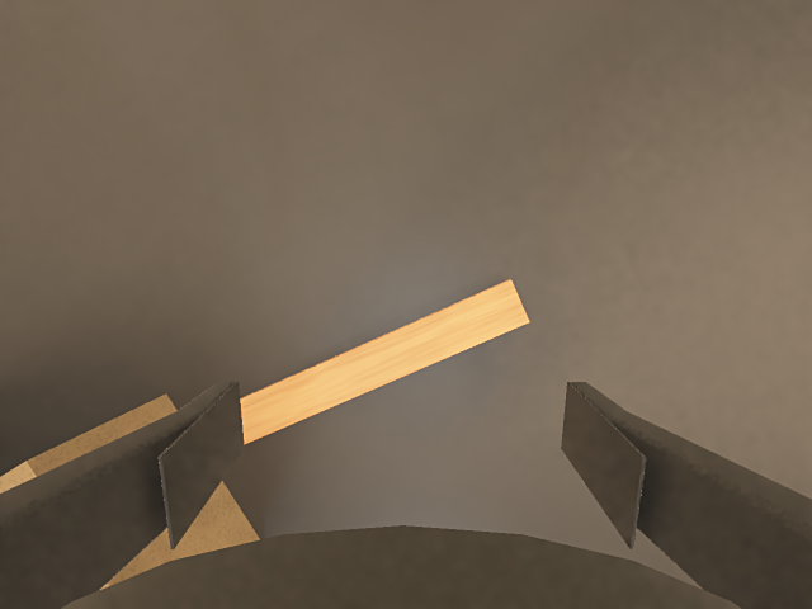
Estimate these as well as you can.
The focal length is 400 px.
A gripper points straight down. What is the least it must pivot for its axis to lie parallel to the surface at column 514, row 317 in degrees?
90°.
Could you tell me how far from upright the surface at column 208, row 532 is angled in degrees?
0°.
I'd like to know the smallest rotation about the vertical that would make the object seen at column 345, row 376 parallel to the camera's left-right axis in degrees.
24°.
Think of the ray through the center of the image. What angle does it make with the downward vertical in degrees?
6°.
